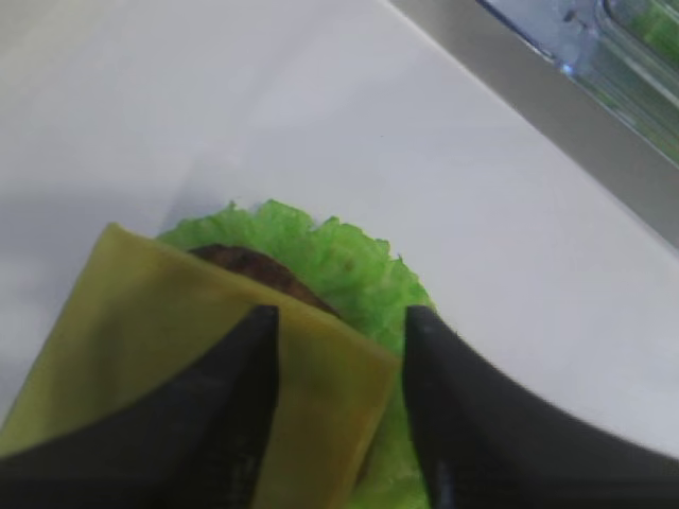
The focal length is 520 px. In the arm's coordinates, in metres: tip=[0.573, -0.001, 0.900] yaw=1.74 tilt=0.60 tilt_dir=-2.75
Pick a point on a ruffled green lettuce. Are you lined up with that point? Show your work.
Ruffled green lettuce: pixel (350, 265)
Where the gripper would land, going straight down: (350, 344)
Offset right in the picture ≈ -0.002 m
Offset up in the picture ≈ 0.025 m
Picture right, in the arm's axes = (cos(yaw), sin(yaw)) = (cos(1.74), sin(1.74)) = (-0.168, 0.986)
Picture up, in the arm's axes = (-sin(yaw), cos(yaw)) = (-0.986, -0.168)
Move = offset right × picture right + offset up × picture up = -0.002 × (-0.168, 0.986) + 0.025 × (-0.986, -0.168) = (-0.024, -0.006) m
New position = tip + move = (0.573, -0.001) + (-0.024, -0.006) = (0.549, -0.007) m
Length of the move = √((-0.024)² + (-0.006)²) = 0.025 m
Lined up (within 0.02 m)? 0.025 ≥ 0.02, so no
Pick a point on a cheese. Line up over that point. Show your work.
Cheese: pixel (191, 349)
Where the gripper would land, going straight down: (350, 344)
Offset right in the picture ≈ -0.043 m
Offset up in the picture ≈ -0.001 m
Picture right, in the arm's axes = (cos(yaw), sin(yaw)) = (cos(1.74), sin(1.74)) = (-0.168, 0.986)
Picture up, in the arm's axes = (-sin(yaw), cos(yaw)) = (-0.986, -0.168)
Move = offset right × picture right + offset up × picture up = -0.043 × (-0.168, 0.986) + (-0.001) × (-0.986, -0.168) = (0.008, -0.042) m
New position = tip + move = (0.573, -0.001) + (0.008, -0.042) = (0.581, -0.043) m
Length of the move = √(0.008² + (-0.042)²) = 0.043 m
Lined up already (within 0.02 m)? 0.043 ≥ 0.02, so no
